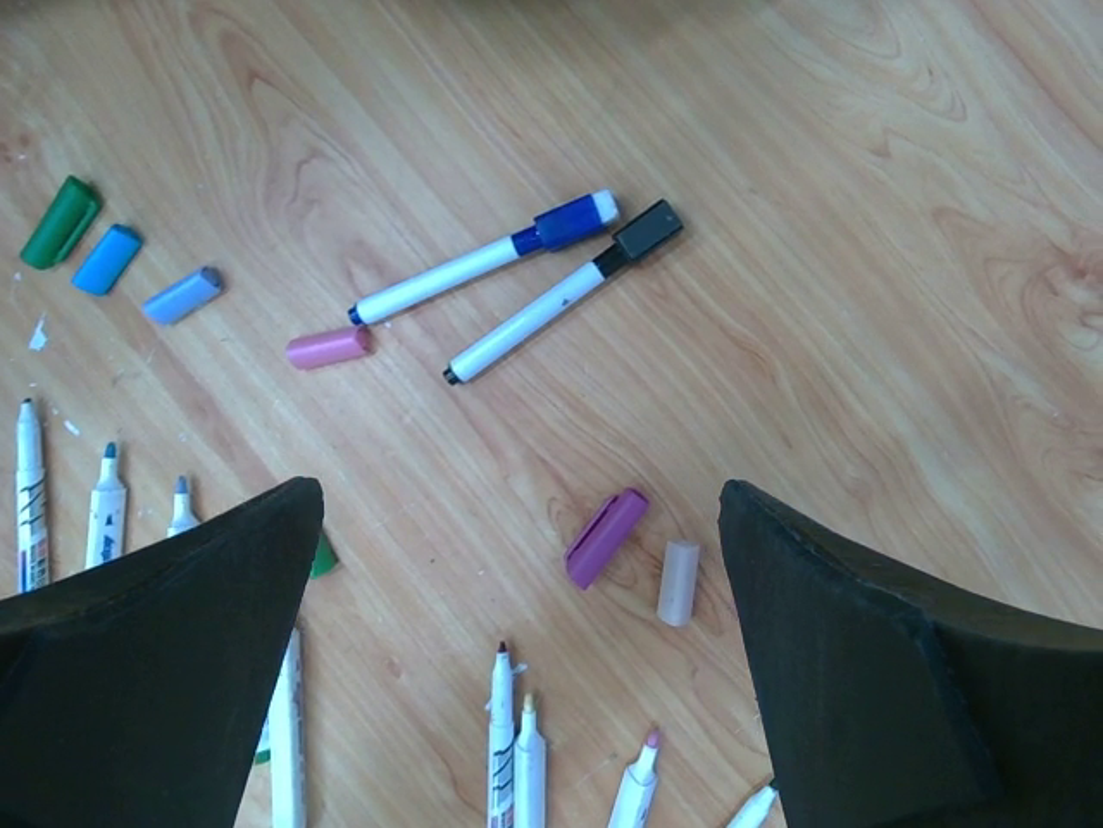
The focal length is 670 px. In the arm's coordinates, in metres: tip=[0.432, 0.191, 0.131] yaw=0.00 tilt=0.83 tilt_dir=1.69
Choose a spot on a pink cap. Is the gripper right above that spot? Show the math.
Pink cap: pixel (335, 345)
Going straight down, the gripper lands at: (566, 447)
Offset right in the image ~ -0.091 m
Offset up in the image ~ 0.039 m
Image right, in the arm's axes = (cos(yaw), sin(yaw)) = (cos(0.00), sin(0.00)) = (1.000, 0.000)
Image up, in the arm's axes = (-sin(yaw), cos(yaw)) = (0.000, 1.000)
Move = offset right * image right + offset up * image up = -0.091 * (1.000, 0.000) + 0.039 * (0.000, 1.000) = (-0.091, 0.039) m
New position = tip + move = (0.432, 0.191) + (-0.091, 0.039) = (0.341, 0.230) m
Distance to move = sqrt((-0.091)**2 + 0.039**2) = 0.099 m
Lined up (within 0.02 m)? 0.099 >= 0.02, so no
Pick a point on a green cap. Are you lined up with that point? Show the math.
Green cap: pixel (74, 206)
Going straight down, the gripper lands at: (566, 447)
Offset right in the image ~ -0.206 m
Offset up in the image ~ 0.097 m
Image right, in the arm's axes = (cos(yaw), sin(yaw)) = (cos(0.00), sin(0.00)) = (1.000, 0.000)
Image up, in the arm's axes = (-sin(yaw), cos(yaw)) = (0.000, 1.000)
Move = offset right * image right + offset up * image up = -0.206 * (1.000, 0.000) + 0.097 * (0.000, 1.000) = (-0.206, 0.097) m
New position = tip + move = (0.432, 0.191) + (-0.206, 0.097) = (0.226, 0.288) m
Distance to move = sqrt((-0.206)**2 + 0.097**2) = 0.228 m
Lined up (within 0.02 m)? 0.228 >= 0.02, so no
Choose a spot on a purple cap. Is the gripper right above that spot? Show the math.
Purple cap: pixel (588, 556)
Going straight down, the gripper lands at: (566, 447)
Offset right in the image ~ 0.009 m
Offset up in the image ~ -0.040 m
Image right, in the arm's axes = (cos(yaw), sin(yaw)) = (cos(0.00), sin(0.00)) = (1.000, 0.000)
Image up, in the arm's axes = (-sin(yaw), cos(yaw)) = (0.000, 1.000)
Move = offset right * image right + offset up * image up = 0.009 * (1.000, 0.000) + (-0.040) * (0.000, 1.000) = (0.009, -0.040) m
New position = tip + move = (0.432, 0.191) + (0.009, -0.040) = (0.441, 0.151) m
Distance to move = sqrt(0.009**2 + (-0.040)**2) = 0.041 m
Lined up (within 0.02 m)? 0.041 >= 0.02, so no
